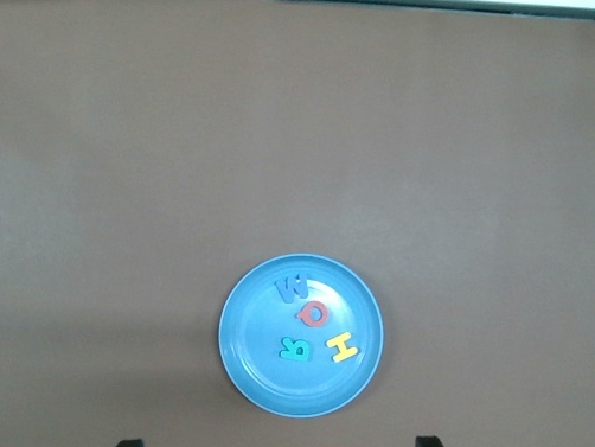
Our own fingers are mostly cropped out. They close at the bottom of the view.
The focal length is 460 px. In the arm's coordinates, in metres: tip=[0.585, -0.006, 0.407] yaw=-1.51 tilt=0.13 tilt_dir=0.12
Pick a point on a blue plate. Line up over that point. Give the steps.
Blue plate: at (300, 321)
Spot straight below the gripper: (303, 329)
Offset right in the picture ≈ -0.003 m
Offset up in the picture ≈ 0.009 m
Picture right, in the arm's axes = (cos(yaw), sin(yaw)) = (cos(-1.51), sin(-1.51)) = (0.061, -0.998)
Picture up, in the arm's axes = (-sin(yaw), cos(yaw)) = (0.998, 0.061)
Move = offset right × picture right + offset up × picture up = -0.003 × (0.061, -0.998) + 0.009 × (0.998, 0.061) = (0.009, 0.004) m
New position = tip + move = (0.585, -0.006) + (0.009, 0.004) = (0.594, -0.002) m
Length of the move = √(0.009² + 0.004²) = 0.010 m
Lined up before the move (within 0.02 m)? 0.010 < 0.02, so yes
